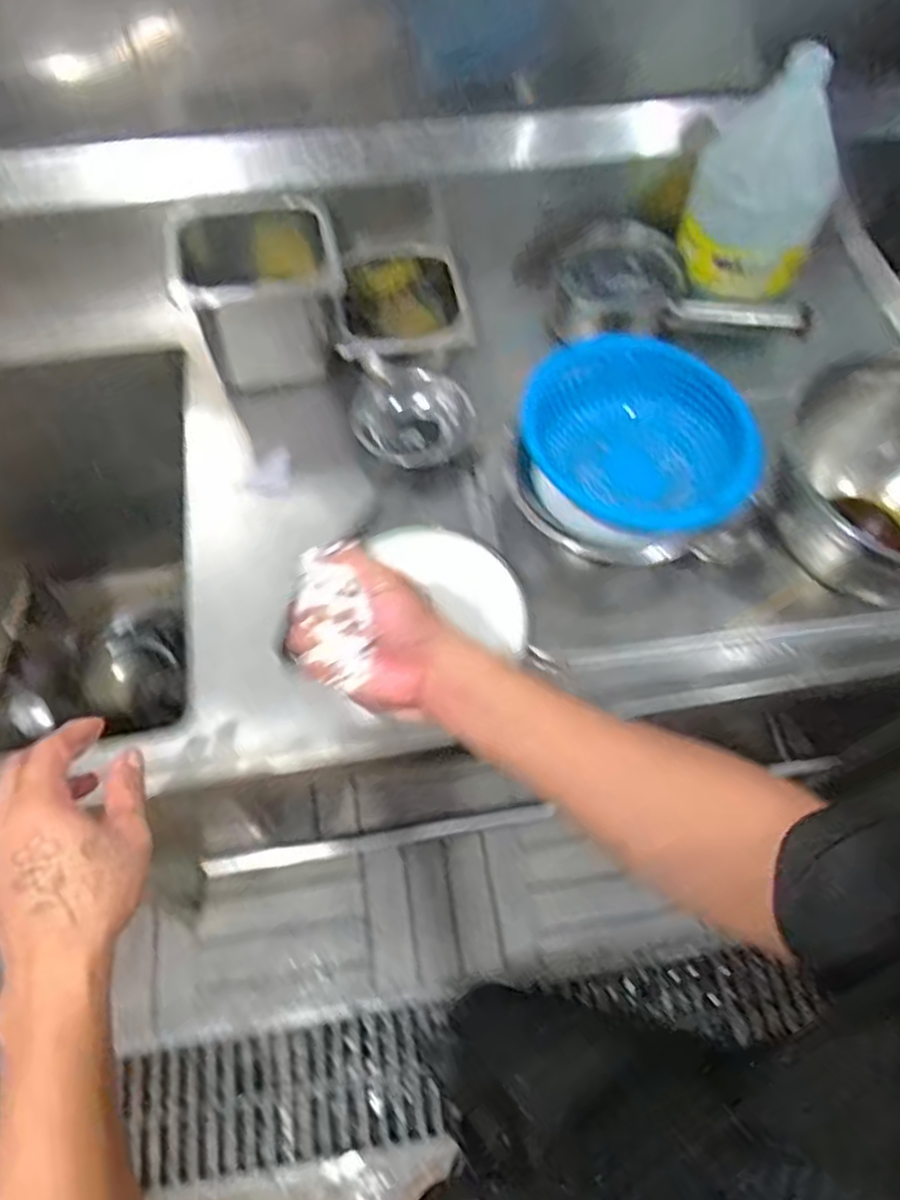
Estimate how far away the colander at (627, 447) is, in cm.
76.8
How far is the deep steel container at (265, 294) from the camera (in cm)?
88.1
